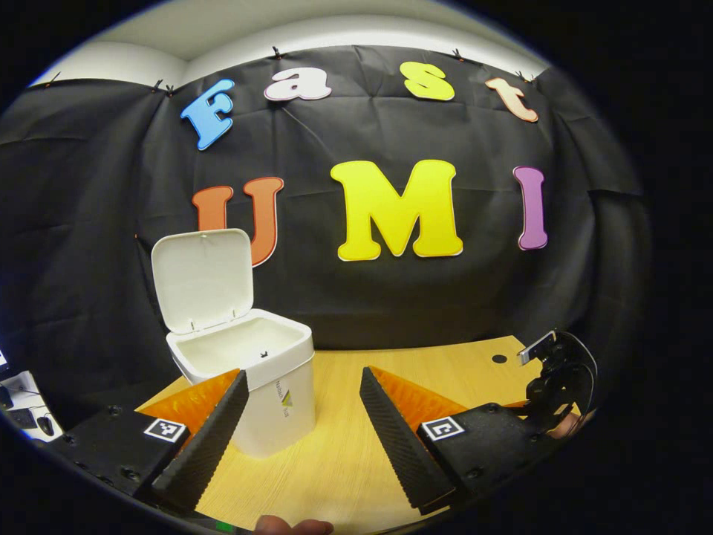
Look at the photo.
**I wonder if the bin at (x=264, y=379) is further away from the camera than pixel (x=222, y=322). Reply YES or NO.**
NO

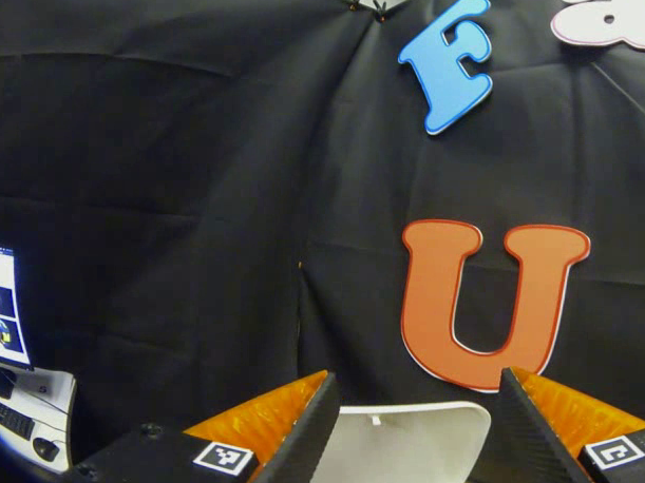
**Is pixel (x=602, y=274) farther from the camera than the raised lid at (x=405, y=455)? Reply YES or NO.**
YES

